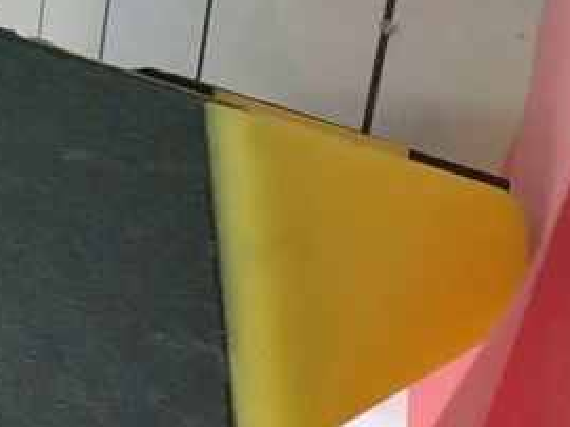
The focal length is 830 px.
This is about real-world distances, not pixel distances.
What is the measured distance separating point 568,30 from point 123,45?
0.237 meters

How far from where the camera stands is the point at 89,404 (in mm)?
82

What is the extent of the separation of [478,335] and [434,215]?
0.015m

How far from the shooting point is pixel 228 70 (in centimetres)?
26.9

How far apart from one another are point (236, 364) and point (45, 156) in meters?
0.026

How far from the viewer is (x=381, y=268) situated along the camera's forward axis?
0.281 ft

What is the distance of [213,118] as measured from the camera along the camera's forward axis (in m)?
0.079

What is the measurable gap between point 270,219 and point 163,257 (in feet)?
0.035

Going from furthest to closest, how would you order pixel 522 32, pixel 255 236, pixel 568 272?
pixel 522 32 → pixel 568 272 → pixel 255 236

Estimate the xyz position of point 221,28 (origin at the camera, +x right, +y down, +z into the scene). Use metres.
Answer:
(-0.019, -0.058, 0.275)

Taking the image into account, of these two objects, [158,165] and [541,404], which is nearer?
[158,165]

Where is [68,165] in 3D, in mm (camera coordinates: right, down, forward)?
(-20, -4, 81)

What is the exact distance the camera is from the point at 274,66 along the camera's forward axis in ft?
0.800

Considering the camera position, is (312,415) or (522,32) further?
(522,32)

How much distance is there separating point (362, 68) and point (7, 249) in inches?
5.45

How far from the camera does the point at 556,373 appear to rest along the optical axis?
14.0cm

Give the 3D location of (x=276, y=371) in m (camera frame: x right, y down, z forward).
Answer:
(-0.001, 0.015, 0.080)

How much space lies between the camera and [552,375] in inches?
5.55

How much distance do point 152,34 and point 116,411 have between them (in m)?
0.259

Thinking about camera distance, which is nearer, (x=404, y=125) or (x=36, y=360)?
(x=36, y=360)

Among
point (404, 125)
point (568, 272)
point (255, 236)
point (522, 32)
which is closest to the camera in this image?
point (255, 236)

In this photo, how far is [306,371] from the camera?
0.081 meters

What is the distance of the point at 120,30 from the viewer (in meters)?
0.353
